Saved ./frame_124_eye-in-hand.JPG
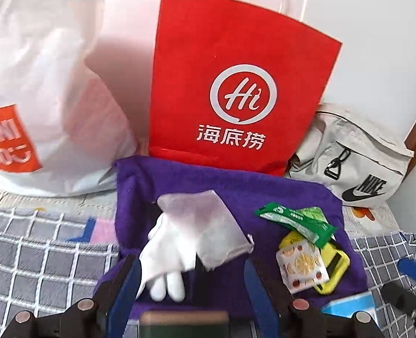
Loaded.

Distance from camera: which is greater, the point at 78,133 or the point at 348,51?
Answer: the point at 348,51
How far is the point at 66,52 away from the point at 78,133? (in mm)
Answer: 90 mm
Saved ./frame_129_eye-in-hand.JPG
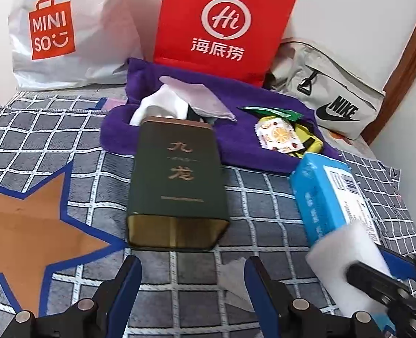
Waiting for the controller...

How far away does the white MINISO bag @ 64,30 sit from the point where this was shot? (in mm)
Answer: 234 mm
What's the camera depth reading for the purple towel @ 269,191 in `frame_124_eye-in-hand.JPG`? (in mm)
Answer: 358 mm
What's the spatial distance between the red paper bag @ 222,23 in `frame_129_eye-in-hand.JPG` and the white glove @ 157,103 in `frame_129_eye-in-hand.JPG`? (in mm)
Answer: 215 mm
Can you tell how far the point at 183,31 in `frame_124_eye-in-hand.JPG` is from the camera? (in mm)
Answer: 213 mm
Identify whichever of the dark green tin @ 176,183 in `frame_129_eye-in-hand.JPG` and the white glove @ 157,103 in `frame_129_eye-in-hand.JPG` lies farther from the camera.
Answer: the white glove
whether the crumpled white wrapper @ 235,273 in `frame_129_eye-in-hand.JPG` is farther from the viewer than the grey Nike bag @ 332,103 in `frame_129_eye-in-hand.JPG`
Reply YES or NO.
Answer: NO
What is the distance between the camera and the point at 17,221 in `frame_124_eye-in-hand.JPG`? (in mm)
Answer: 222 mm
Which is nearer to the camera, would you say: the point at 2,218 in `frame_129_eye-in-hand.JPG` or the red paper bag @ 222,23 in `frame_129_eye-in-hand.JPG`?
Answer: the point at 2,218 in `frame_129_eye-in-hand.JPG`
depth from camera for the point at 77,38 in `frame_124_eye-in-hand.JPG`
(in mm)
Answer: 150 mm
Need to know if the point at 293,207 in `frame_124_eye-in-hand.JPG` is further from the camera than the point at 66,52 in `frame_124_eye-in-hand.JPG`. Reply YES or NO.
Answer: YES
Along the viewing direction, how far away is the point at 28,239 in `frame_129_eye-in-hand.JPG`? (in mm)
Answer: 155 mm
